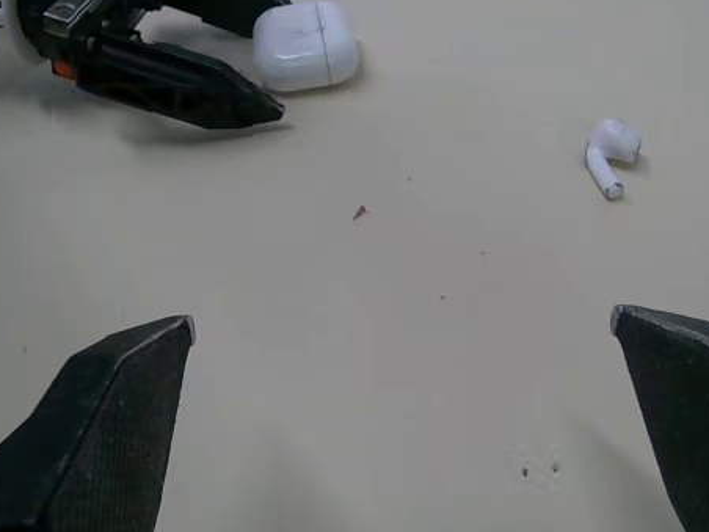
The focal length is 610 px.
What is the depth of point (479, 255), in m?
0.187
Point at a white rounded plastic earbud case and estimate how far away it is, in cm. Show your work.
Position in the image: (306, 41)
Opposite edges: (255, 53), (354, 39)
Span in the image = √((354 - 255)² + (53 - 39)²) = 100 px
True span ≈ 4.0 cm
Depth = focal length · true span / span in the image = 610 · 4.0 / 100 = 24.4 cm
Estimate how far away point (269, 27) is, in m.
0.245
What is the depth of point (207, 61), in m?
0.220
